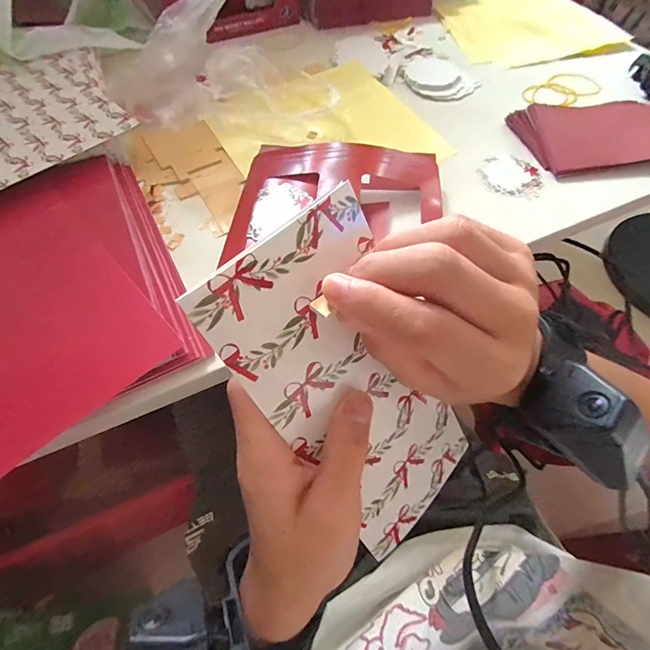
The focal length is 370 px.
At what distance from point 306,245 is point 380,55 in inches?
20.32

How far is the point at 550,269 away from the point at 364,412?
926 mm

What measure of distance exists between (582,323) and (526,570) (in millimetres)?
438

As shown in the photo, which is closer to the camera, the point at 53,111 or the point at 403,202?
the point at 403,202

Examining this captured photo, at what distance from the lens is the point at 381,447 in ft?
0.605

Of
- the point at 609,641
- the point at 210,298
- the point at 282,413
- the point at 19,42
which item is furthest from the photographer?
the point at 19,42

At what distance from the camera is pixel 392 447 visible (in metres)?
0.189

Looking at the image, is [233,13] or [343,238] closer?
[343,238]

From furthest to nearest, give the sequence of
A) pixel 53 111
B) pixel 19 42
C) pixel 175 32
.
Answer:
1. pixel 19 42
2. pixel 53 111
3. pixel 175 32

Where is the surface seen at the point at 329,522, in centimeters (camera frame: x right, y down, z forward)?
(0.2, 7.9, 14.9)

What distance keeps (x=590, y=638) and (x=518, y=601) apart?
0.047m

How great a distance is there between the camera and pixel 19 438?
0.276 meters

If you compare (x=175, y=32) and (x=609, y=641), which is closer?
(x=609, y=641)

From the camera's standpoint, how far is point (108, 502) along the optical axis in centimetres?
55.1

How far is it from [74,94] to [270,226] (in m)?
0.290

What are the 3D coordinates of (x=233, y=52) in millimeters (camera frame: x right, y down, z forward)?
(-105, -312, 427)

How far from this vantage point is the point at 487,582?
26.9 cm

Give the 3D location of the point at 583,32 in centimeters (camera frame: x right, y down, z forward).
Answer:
(37.7, -42.5, 54.4)

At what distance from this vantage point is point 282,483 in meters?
0.148

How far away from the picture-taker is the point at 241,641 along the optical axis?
6.32 inches

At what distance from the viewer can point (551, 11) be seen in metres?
0.588

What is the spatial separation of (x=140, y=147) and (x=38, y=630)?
0.538 meters

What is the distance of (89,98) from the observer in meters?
0.407
